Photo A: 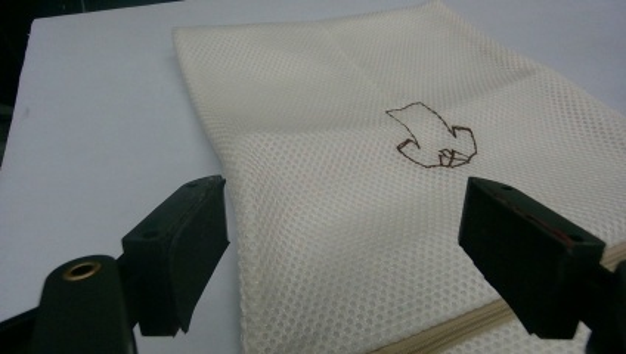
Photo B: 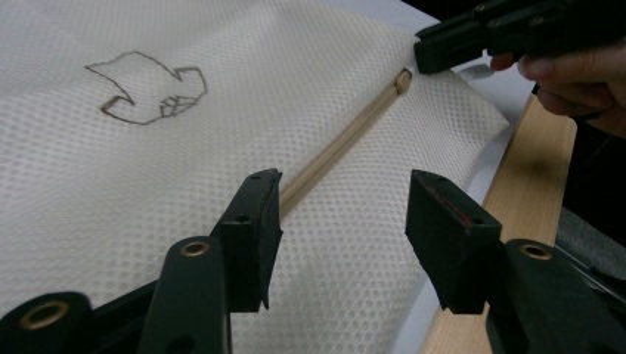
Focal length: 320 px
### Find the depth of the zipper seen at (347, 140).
195 mm

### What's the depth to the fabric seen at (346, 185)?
179 mm

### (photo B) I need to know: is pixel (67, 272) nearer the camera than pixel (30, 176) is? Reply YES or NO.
YES

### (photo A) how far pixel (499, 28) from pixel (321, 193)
299 mm

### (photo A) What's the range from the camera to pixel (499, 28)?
345 mm

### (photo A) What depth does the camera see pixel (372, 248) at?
180 mm

